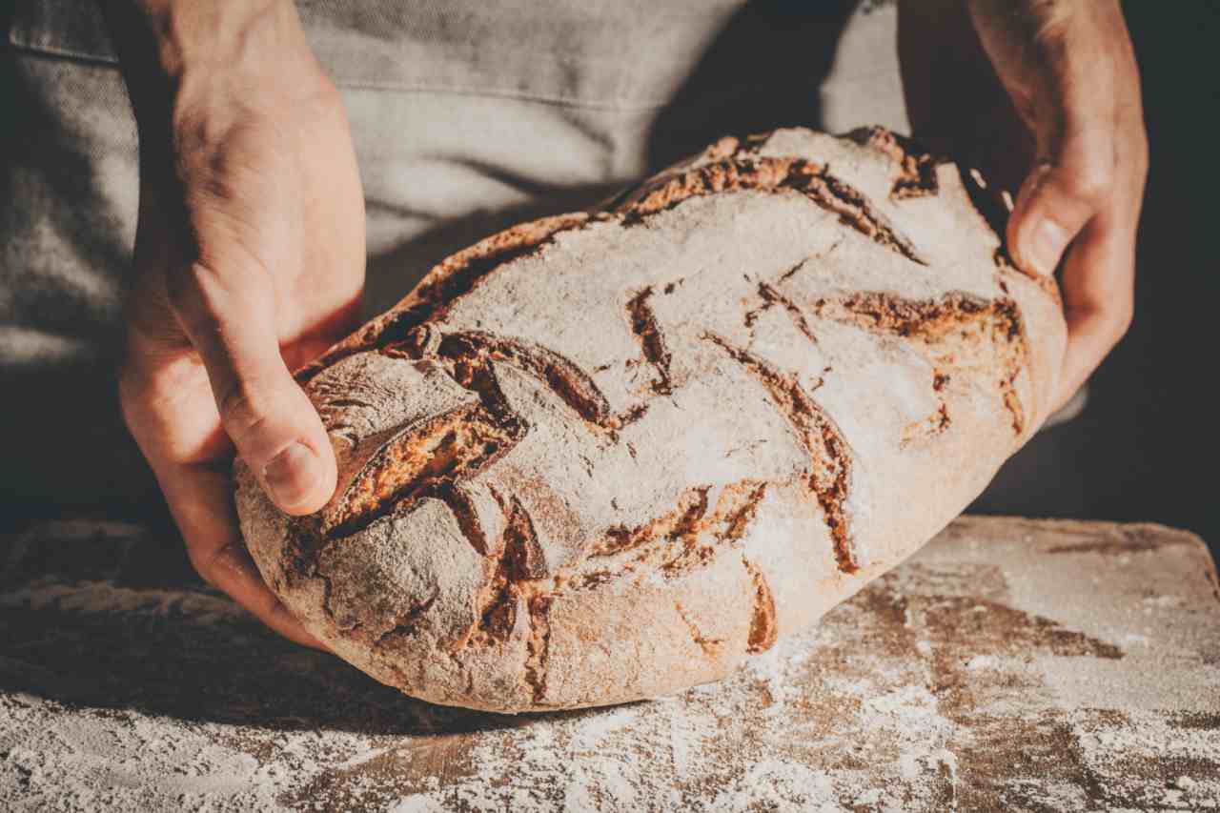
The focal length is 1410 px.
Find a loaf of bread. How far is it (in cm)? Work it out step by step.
Location: (663, 427)
Opposite edges: (286, 599), (1048, 281)
Apparent size = √((1048 - 286)² + (599 - 281)²) = 826 px
True size ≈ 25.0 cm
Distance from the camera = focal length · true size / apparent size = 1410 · 25.0 / 826 = 42.7 cm
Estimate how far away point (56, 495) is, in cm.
60.4
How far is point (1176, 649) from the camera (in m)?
0.489
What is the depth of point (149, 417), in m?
0.458
